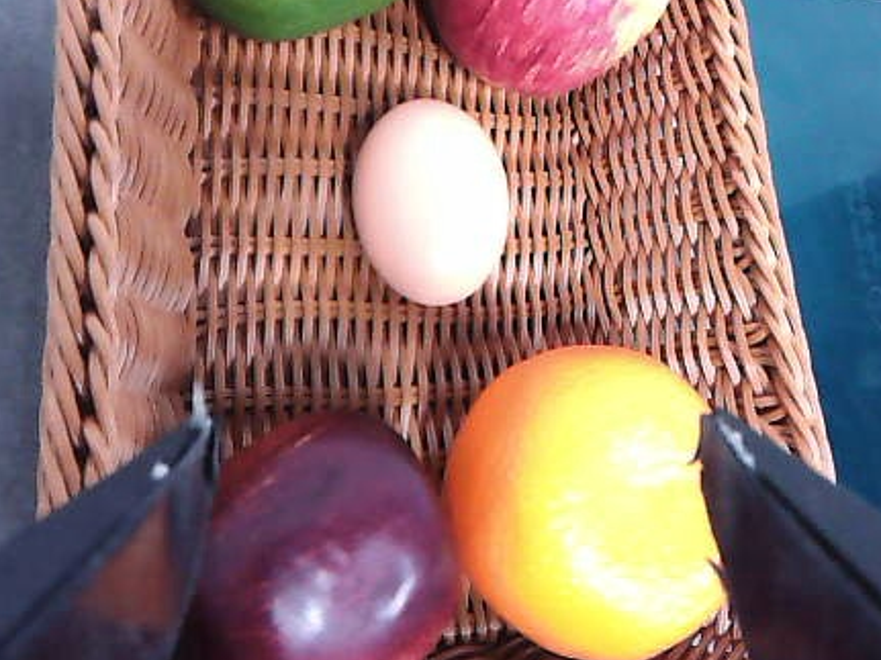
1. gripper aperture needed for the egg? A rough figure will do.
Best guess: 4 cm.
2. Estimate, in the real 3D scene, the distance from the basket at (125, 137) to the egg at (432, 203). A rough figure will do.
roughly 8 cm
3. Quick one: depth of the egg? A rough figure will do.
Close to 25 cm.
